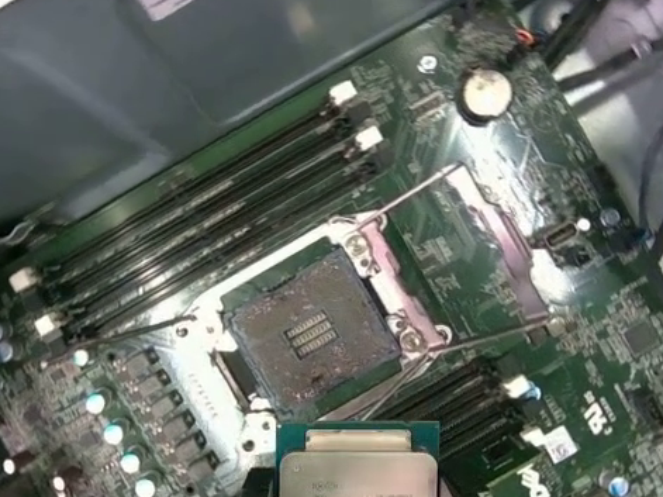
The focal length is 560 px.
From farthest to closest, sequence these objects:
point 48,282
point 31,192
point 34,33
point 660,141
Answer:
1. point 660,141
2. point 48,282
3. point 31,192
4. point 34,33

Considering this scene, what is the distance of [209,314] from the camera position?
0.23m

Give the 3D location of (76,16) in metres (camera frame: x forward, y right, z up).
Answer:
(0.119, -0.054, 0.049)

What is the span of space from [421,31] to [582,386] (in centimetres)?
16.7

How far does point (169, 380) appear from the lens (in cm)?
23.4

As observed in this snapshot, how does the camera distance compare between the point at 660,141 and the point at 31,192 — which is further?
the point at 660,141

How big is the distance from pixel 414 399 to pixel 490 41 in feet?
0.51

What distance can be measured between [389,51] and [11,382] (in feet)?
0.71

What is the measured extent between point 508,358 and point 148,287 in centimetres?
15.1

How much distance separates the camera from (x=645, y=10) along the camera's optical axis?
259 millimetres

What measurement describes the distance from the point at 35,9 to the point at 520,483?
0.24m

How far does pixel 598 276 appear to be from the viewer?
0.24 meters

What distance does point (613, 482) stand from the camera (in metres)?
0.23

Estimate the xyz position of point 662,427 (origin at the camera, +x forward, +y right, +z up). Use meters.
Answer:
(0.235, 0.142, -0.077)

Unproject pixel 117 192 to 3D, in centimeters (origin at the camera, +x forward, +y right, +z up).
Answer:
(23.7, -9.1, 2.4)

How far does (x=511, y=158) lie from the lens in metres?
0.24

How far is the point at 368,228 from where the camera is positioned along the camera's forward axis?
8.83 inches

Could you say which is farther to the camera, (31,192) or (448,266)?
(448,266)

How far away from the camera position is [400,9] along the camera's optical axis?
221 mm

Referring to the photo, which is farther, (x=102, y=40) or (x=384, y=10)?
(x=384, y=10)

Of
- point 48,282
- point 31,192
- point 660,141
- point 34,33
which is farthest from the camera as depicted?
point 660,141

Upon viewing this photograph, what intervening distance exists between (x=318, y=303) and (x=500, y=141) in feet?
0.34

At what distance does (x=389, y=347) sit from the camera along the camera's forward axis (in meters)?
0.23
